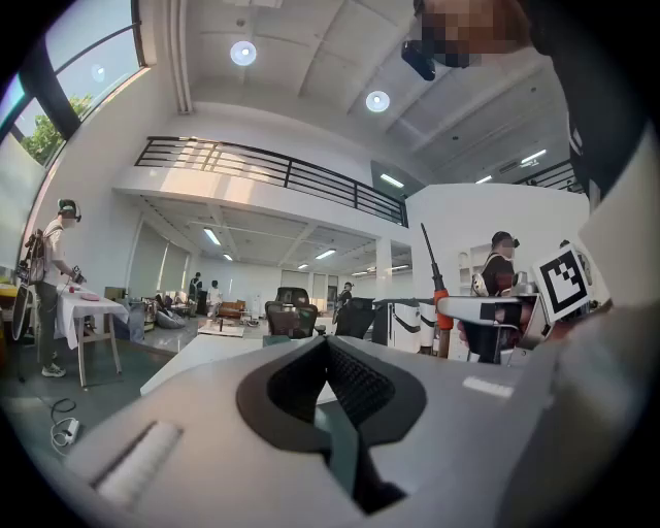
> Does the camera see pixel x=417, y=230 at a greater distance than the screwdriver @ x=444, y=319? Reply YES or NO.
YES
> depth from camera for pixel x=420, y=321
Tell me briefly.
Roughly 230 cm from the viewpoint.
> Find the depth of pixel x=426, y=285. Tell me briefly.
It's 314 cm away.
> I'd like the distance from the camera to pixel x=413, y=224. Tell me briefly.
Looks like 373 cm.
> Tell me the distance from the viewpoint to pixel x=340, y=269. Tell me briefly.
Its depth is about 570 cm.
